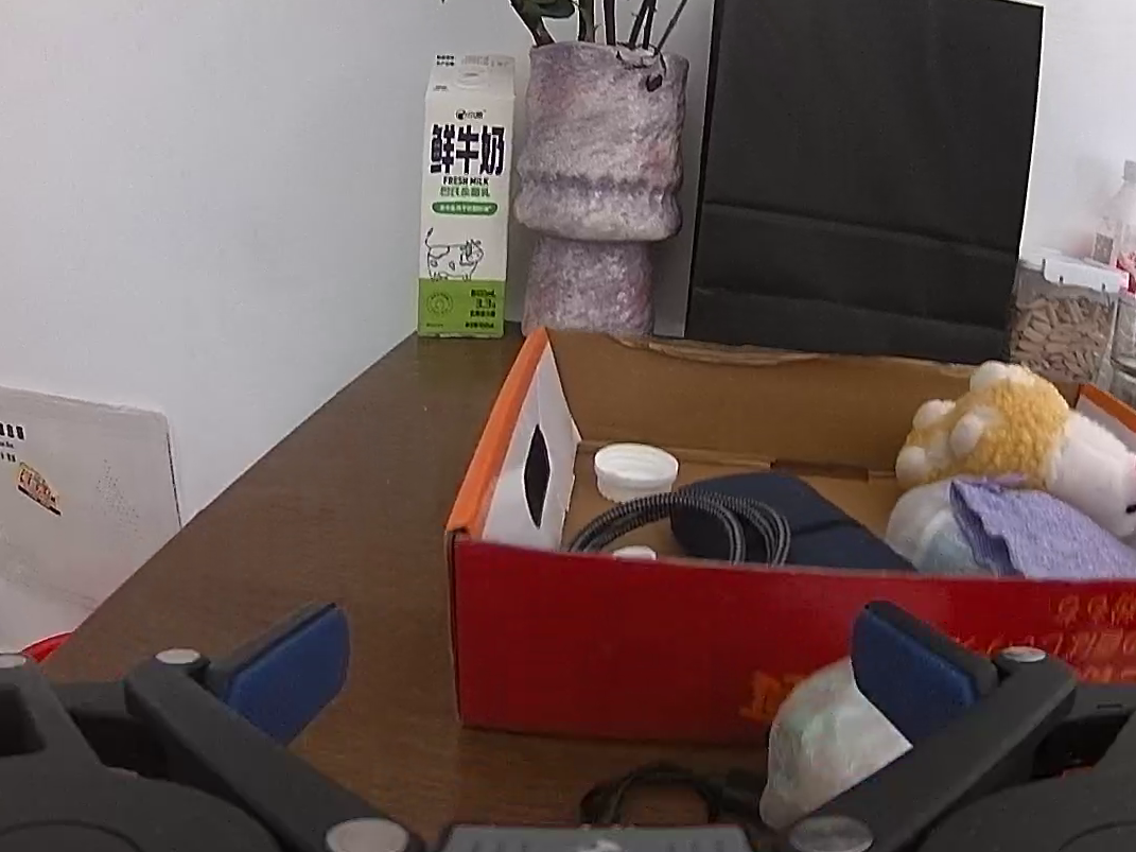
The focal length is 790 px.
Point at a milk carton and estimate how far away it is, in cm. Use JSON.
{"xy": [469, 102], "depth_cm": 58.6}
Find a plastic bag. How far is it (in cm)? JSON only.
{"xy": [828, 740], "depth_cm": 17.9}
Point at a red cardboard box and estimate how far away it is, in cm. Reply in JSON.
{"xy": [681, 648], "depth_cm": 21.5}
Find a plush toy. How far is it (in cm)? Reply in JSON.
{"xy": [1011, 423], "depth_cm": 32.2}
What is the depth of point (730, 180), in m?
0.570
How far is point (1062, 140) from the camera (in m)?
0.619
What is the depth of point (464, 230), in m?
0.620
